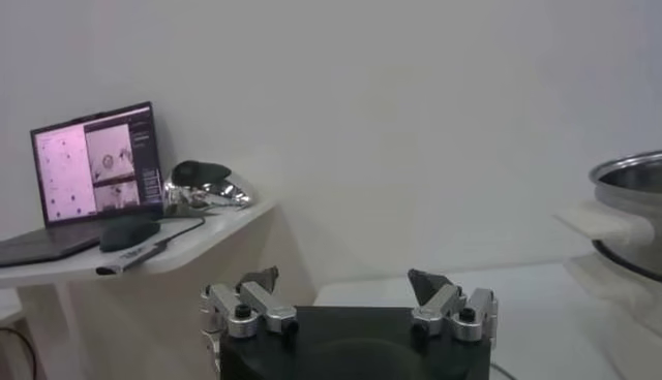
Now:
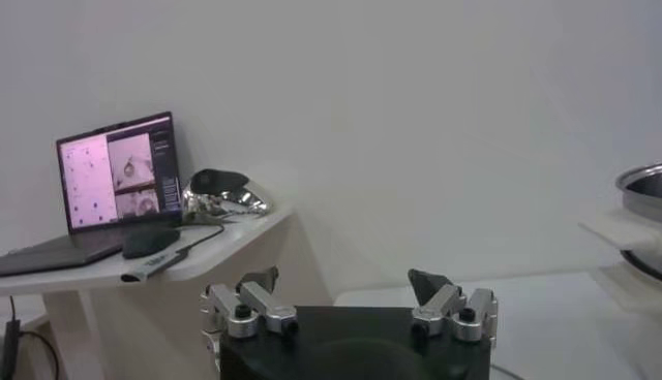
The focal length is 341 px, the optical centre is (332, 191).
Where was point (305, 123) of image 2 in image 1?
[289, 115]
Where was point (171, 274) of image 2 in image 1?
[148, 266]
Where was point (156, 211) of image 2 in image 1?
[137, 203]
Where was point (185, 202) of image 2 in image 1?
[166, 195]
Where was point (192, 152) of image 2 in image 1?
[174, 143]
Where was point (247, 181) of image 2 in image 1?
[230, 173]
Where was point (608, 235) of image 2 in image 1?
[580, 226]
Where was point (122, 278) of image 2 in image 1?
[97, 271]
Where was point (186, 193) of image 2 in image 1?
[167, 185]
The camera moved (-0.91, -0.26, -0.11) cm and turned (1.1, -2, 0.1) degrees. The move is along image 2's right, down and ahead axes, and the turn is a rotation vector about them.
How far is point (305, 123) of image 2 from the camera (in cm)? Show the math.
In image 1: (289, 115)
Lens distortion: small
Without the rotation = (289, 115) rotated by (-1.1, 2, -0.1) degrees = (301, 122)
Parallax in x = 301 - 305 = -4 px, too small to triangulate
Depth by eye ~ 70.7 cm
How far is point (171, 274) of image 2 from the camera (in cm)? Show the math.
In image 1: (148, 266)
Lens distortion: small
Without the rotation = (148, 266) rotated by (-1.1, 2, -0.1) degrees = (162, 272)
Parallax in x = 162 - 171 = -9 px, too small to triangulate
Depth by eye ~ 41.8 cm
